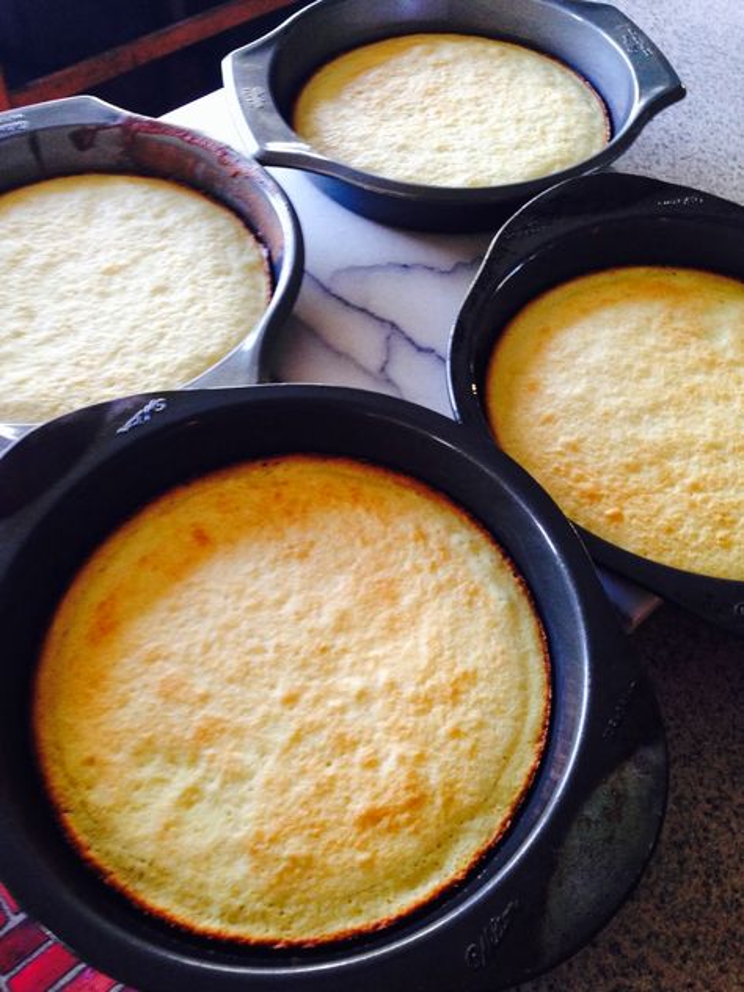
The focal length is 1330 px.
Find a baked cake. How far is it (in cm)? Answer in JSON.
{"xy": [292, 700], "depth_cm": 59.6}
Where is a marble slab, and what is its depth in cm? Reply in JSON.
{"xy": [377, 302], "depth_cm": 76.5}
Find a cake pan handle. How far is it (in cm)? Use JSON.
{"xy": [264, 109], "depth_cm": 77.2}
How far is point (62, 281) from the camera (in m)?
0.752
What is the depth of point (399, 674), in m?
0.605
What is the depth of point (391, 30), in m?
0.921
